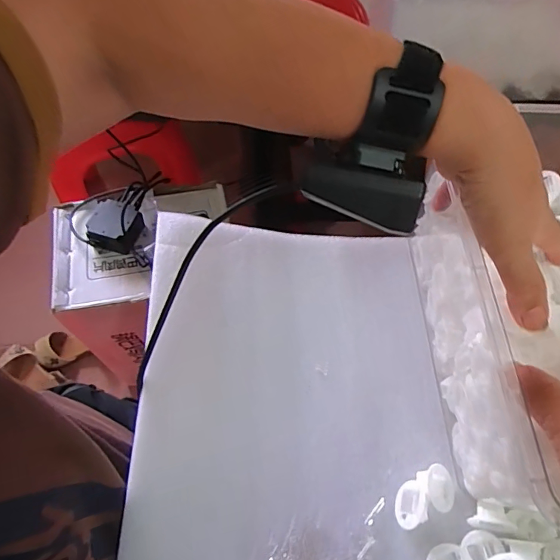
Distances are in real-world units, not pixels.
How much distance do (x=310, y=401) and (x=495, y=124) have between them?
25.0cm

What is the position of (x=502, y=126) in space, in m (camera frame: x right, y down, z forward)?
(0.114, -0.079, 0.231)

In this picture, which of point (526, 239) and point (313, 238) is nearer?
point (526, 239)

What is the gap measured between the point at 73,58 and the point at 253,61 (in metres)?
0.085

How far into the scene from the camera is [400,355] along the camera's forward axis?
0.402 meters

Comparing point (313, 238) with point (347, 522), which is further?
point (313, 238)

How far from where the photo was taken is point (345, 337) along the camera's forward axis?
1.335 ft

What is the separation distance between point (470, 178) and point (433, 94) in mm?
53

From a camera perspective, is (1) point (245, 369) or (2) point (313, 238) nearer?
(1) point (245, 369)

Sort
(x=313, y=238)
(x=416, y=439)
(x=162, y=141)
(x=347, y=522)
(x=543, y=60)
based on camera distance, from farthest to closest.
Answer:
(x=162, y=141) > (x=543, y=60) > (x=313, y=238) > (x=416, y=439) > (x=347, y=522)

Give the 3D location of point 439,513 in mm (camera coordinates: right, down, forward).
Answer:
(119, 174, 335)

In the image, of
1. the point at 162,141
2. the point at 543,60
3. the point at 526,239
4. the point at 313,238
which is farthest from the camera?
the point at 162,141

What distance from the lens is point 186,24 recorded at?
21.8cm

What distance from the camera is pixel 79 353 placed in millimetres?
1128

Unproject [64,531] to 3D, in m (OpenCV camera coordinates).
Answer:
(-0.119, 0.139, 0.249)

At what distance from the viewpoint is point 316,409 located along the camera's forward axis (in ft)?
1.233

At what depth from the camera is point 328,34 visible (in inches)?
8.72

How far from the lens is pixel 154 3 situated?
0.211 m

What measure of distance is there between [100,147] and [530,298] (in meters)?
0.871

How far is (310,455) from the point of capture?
35.8 centimetres

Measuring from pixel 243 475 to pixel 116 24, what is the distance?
30.6cm

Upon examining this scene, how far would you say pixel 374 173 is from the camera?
0.256 metres

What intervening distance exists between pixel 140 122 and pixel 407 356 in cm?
79.4
